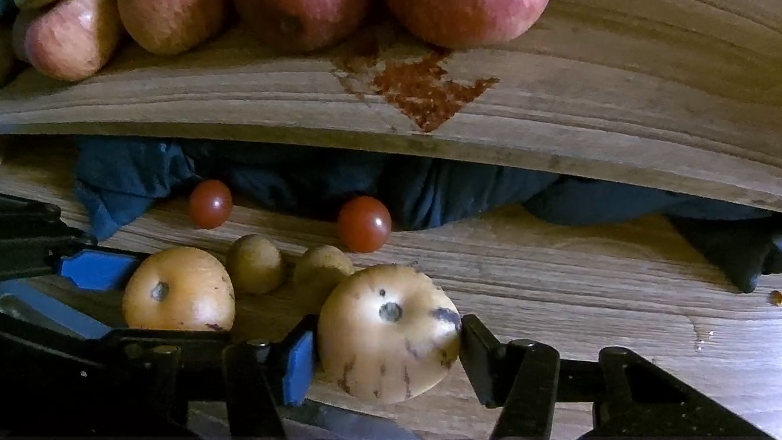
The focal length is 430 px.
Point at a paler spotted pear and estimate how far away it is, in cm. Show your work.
Pixel: (389, 334)
Edges: (317, 334), (459, 334)
Span in pixels = 459 - 317 = 142 px
Real span ~ 4.4 cm
Distance = focal length * real span / span in pixels = 430 * 4.4 / 142 = 13.3 cm
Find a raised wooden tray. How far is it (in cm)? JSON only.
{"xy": [644, 102], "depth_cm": 15.2}
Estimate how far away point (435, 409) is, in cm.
16.5
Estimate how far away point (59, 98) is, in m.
0.196
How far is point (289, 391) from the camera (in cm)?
9.7
